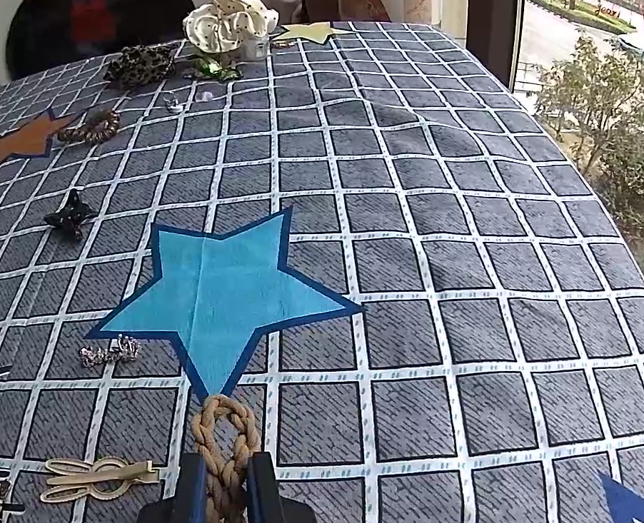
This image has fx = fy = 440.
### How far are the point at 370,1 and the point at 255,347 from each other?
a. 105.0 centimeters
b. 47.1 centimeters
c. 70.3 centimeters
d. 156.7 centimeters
c.

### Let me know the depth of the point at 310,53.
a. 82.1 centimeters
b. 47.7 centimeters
b.

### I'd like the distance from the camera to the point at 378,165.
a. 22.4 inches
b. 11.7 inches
b.

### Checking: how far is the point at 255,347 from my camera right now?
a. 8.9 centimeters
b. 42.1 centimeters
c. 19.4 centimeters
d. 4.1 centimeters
c.

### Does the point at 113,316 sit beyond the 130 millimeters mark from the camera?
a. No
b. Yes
b.

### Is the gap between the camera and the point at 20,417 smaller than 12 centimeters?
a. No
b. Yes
a.

